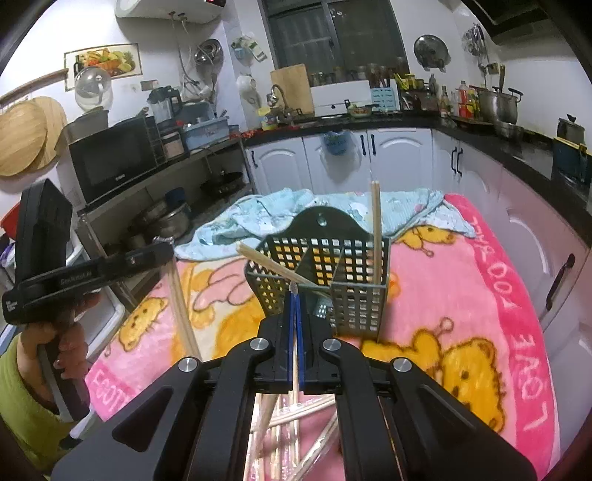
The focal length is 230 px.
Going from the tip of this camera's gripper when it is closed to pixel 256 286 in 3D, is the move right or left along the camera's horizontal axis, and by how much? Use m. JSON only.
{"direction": "left", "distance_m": 0.052}

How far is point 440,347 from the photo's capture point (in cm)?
23.1

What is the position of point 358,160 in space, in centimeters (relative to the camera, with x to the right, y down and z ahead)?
(39.9, -51.1, 131.3)

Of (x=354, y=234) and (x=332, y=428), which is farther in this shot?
(x=354, y=234)

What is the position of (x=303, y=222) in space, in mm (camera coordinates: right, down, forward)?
(13, -27, 299)

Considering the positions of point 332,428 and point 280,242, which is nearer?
point 332,428

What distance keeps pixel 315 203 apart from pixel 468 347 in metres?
0.457

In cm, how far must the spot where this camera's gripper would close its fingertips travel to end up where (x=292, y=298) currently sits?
1.6

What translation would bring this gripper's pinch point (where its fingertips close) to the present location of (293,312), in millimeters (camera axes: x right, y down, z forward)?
(-1, -3, -23)

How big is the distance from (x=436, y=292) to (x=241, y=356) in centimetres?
34.4

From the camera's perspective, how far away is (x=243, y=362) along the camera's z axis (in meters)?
0.069

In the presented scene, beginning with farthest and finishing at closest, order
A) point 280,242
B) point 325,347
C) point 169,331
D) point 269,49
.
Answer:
point 269,49 > point 169,331 > point 280,242 > point 325,347

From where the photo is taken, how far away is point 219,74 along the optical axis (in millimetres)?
1423

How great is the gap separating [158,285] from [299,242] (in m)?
0.403

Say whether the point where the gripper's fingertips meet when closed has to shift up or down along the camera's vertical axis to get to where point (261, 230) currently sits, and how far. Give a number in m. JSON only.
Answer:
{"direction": "up", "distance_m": 0.067}

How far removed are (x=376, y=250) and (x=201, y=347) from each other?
302 mm

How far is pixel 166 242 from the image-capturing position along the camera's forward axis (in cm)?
17.8

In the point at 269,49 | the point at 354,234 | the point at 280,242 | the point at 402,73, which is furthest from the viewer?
the point at 269,49

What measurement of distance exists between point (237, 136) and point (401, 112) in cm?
123.1

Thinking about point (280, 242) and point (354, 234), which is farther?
point (280, 242)

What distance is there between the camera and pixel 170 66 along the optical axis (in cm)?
108.9

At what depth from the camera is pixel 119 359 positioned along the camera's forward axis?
0.301 metres

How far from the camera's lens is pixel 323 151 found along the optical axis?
1350mm

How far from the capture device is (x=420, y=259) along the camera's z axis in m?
0.383

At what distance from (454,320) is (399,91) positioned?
1791 mm

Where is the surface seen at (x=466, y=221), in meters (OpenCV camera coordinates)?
(0.413, -0.051, 0.430)

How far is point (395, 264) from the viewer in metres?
0.388
